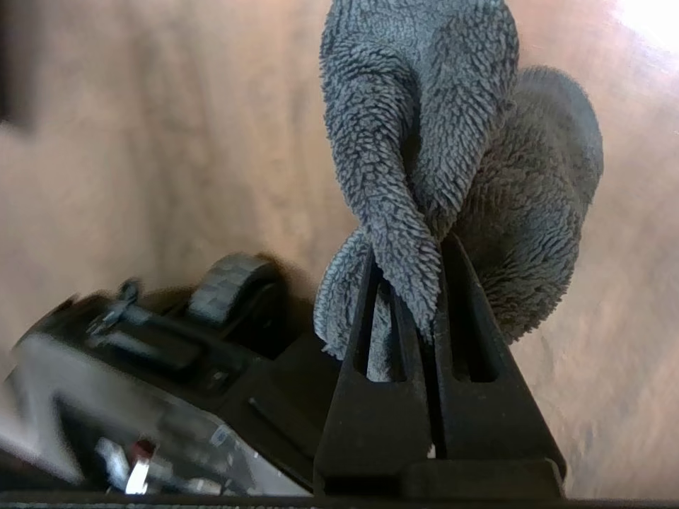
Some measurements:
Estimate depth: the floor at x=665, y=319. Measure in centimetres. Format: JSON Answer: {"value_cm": 43.5}
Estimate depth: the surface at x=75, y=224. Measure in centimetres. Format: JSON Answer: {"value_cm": 78.1}
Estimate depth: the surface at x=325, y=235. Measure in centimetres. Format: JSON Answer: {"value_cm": 56.8}
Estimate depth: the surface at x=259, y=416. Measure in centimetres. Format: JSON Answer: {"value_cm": 43.0}
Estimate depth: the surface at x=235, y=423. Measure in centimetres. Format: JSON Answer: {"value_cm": 41.7}
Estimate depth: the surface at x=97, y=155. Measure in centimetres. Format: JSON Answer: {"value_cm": 67.6}
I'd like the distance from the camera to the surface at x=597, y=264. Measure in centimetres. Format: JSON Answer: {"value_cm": 43.8}
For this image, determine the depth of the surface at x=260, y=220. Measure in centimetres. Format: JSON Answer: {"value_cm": 60.2}
